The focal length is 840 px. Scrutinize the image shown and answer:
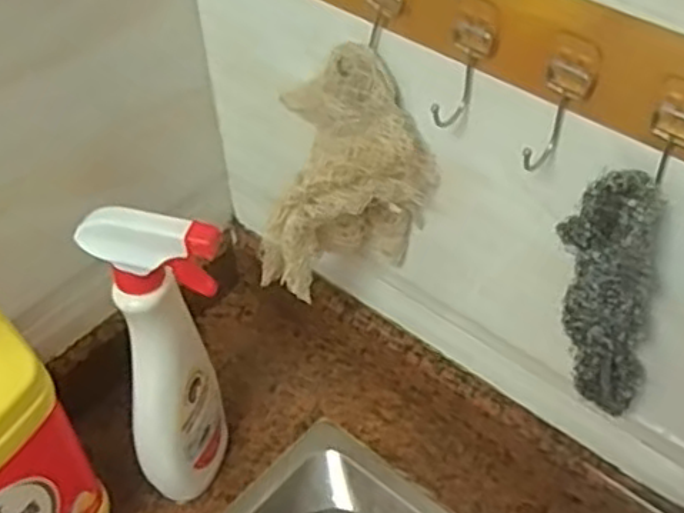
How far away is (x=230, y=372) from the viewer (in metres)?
0.749

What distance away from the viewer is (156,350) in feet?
1.830

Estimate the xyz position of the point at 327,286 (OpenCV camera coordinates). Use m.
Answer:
(-0.012, 0.026, 0.729)

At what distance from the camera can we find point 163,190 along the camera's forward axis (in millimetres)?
699

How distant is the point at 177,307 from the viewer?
54.7 centimetres

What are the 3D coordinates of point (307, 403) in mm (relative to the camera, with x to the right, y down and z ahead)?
(-30, 127, 725)

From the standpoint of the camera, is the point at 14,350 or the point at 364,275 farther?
the point at 364,275

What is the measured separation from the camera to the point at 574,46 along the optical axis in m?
0.424

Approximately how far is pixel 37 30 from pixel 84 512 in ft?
1.073

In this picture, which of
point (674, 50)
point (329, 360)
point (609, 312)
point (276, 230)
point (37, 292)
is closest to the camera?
point (674, 50)

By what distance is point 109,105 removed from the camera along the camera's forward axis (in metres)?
0.618

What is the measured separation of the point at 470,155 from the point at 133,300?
0.228 meters

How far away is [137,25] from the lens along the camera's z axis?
0.602 metres

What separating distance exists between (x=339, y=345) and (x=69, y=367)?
0.769ft

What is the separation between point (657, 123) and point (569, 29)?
6.5cm

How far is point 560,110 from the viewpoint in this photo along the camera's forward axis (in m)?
0.452

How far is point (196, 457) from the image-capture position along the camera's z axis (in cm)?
63.2

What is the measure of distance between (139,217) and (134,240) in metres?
0.014

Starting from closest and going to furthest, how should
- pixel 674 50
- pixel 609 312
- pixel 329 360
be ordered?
1. pixel 674 50
2. pixel 609 312
3. pixel 329 360

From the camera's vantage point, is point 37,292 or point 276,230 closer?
point 276,230

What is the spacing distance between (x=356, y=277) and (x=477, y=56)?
28.6 cm

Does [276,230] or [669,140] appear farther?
[276,230]

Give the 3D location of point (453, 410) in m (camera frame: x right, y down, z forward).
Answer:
(0.092, 0.127, 0.689)
